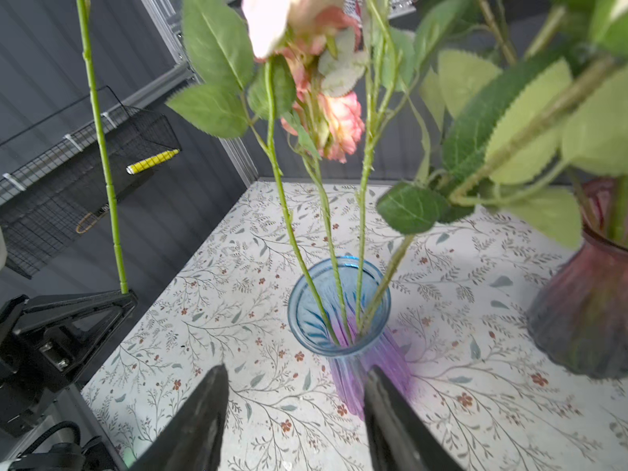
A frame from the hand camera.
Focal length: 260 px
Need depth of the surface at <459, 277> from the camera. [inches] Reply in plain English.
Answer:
The surface at <459, 277> appears at a camera distance of 18.5 inches.
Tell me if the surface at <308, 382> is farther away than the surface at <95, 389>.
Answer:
no
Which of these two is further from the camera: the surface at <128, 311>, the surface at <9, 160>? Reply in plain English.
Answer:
When the surface at <128, 311> and the surface at <9, 160> are compared by camera distance, the farther is the surface at <9, 160>.
